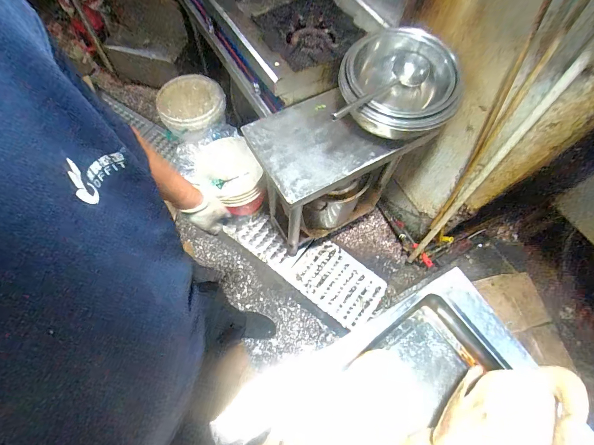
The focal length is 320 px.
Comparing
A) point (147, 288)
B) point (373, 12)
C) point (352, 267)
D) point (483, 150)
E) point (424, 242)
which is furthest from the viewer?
point (352, 267)

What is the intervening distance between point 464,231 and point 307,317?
89.6 cm

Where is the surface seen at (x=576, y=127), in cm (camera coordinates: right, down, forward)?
(71.8, -24.3, 80.3)

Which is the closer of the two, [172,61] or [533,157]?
[533,157]

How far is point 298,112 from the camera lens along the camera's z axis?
3.374 ft

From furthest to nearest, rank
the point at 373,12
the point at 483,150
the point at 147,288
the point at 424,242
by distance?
the point at 424,242 → the point at 373,12 → the point at 483,150 → the point at 147,288

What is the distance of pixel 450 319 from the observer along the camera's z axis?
0.64 metres

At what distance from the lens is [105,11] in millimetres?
1843

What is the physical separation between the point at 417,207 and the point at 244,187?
811mm

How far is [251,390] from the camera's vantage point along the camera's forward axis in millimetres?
1232

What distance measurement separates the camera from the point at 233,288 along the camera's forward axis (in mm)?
1418

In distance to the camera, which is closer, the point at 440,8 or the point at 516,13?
the point at 516,13

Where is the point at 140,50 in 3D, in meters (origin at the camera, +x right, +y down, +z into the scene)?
(-0.898, -0.989, 1.816)

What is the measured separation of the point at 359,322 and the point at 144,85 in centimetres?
179.9

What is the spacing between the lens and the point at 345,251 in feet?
5.12

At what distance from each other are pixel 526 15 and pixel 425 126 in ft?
1.24

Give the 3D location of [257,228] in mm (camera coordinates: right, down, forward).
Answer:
(-196, 31, 1573)

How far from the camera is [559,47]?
0.73 m

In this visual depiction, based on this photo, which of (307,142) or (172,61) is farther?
(172,61)

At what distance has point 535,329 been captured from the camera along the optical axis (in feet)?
4.70

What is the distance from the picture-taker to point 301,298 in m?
1.44

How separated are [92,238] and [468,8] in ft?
4.33

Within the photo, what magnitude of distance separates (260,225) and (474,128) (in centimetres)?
100.0
